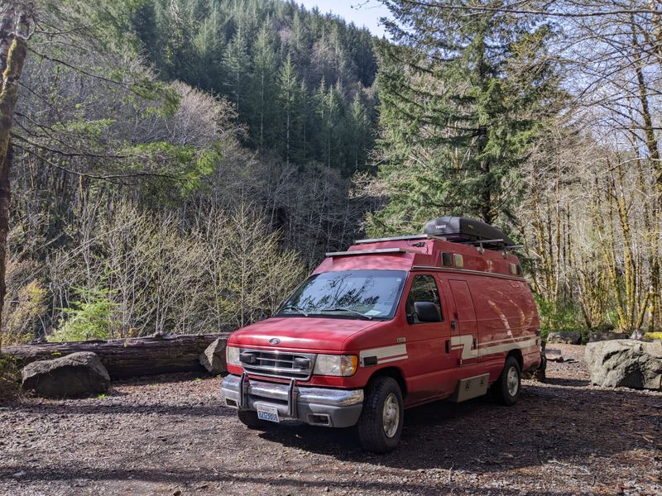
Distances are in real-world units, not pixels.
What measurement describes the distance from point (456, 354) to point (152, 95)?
7959mm

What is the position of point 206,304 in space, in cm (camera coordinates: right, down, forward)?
(-601, 273, 2298)

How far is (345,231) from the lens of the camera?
43.2 m

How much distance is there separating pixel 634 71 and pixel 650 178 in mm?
11456

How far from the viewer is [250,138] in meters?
44.0

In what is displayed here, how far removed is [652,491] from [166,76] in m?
42.8

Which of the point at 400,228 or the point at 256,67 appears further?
the point at 256,67

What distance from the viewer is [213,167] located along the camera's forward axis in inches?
411

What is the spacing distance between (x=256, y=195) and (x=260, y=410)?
33.0 metres

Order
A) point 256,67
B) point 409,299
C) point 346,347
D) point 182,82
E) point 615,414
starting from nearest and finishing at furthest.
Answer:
1. point 346,347
2. point 409,299
3. point 615,414
4. point 182,82
5. point 256,67

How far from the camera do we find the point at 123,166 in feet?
32.3

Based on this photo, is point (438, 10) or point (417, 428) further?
point (417, 428)

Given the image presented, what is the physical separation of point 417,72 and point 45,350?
52.9 feet

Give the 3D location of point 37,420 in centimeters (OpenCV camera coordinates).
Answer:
(-404, 238, 657)

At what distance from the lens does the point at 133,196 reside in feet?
66.1

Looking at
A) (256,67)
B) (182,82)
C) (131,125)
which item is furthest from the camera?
(256,67)

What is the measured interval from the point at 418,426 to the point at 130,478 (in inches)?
147

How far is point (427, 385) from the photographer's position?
5.91 m

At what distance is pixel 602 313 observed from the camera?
21.0 meters

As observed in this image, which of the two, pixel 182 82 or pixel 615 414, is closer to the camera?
pixel 615 414

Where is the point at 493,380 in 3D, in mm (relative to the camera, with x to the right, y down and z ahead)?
(2619, 2139, 7676)

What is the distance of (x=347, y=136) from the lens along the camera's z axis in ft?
171

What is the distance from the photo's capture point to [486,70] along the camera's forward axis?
57.4 feet
